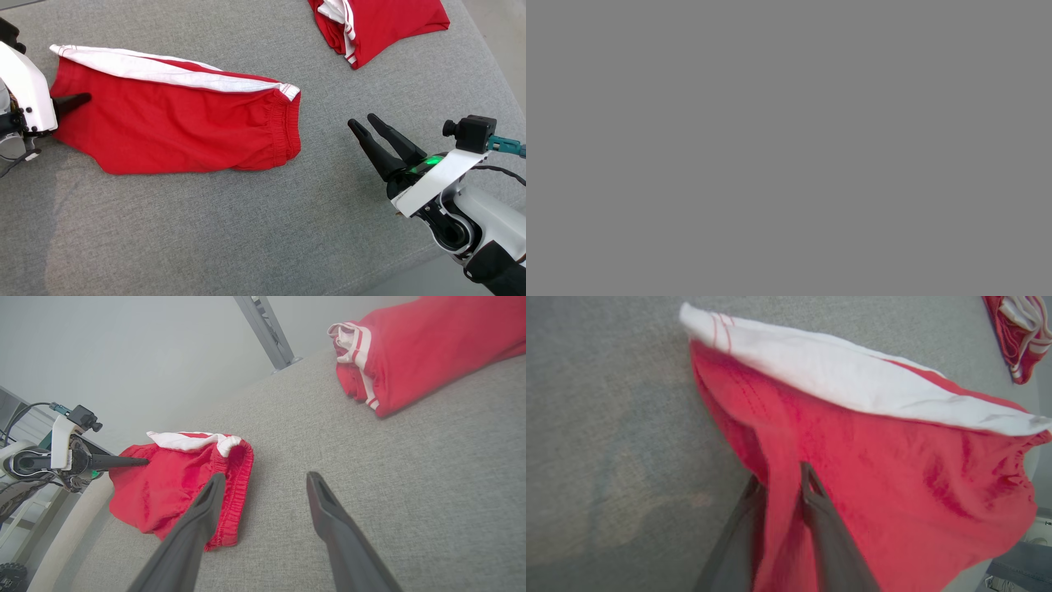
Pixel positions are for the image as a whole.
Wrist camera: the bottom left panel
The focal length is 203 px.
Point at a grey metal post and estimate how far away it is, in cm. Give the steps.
Location: (267, 330)
Edges: (255, 334), (278, 321)
Size in pixels = √((278 − 255)² + (334 − 321)²) = 26 px
Real size ≈ 6.9 cm
Depth = focal length × real size / size in pixels = 203 × 6.9 / 26 = 53.9 cm
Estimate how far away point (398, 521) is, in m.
0.120
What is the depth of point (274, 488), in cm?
18.2
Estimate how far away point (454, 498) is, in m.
0.111
